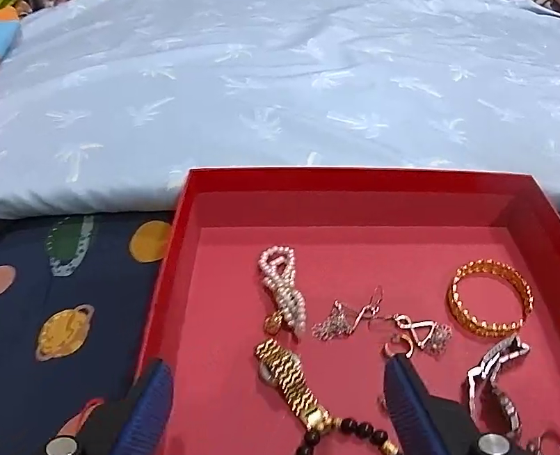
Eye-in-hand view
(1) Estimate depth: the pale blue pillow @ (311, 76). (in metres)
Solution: Depth: 0.401 metres.
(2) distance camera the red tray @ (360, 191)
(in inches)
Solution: Looks like 10.9 inches.
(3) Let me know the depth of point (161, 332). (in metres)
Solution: It's 0.192 metres away.
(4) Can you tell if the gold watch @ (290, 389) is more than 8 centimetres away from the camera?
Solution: yes
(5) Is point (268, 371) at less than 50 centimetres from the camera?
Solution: yes
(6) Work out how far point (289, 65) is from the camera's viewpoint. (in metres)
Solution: About 0.423 metres.
